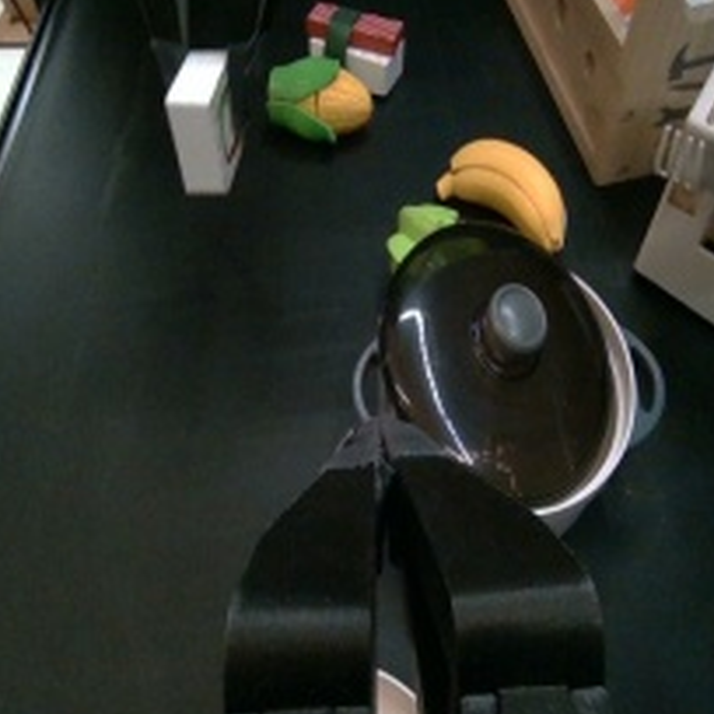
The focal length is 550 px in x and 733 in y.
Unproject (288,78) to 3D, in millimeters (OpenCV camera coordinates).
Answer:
(-54, -166, 441)

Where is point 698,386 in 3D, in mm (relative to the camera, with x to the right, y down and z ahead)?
(206, 13, 330)

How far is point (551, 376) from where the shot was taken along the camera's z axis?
10.19 inches

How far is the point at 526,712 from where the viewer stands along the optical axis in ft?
0.232

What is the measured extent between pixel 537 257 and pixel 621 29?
0.175 m

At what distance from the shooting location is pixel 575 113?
17.13 inches

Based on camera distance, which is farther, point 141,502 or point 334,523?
point 141,502

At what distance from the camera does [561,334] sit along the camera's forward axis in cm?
26.8

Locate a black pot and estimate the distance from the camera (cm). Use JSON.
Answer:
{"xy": [509, 358], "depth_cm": 24.9}

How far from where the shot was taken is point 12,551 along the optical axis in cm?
30.0

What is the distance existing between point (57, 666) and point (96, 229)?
249 mm

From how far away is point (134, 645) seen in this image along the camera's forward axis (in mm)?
274

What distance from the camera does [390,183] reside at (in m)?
0.430

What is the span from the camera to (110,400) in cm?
34.6

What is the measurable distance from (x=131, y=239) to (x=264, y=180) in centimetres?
10.7

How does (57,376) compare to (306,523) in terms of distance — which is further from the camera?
(57,376)

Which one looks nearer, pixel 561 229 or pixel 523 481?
pixel 523 481

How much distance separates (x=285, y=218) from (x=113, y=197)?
5.62 inches
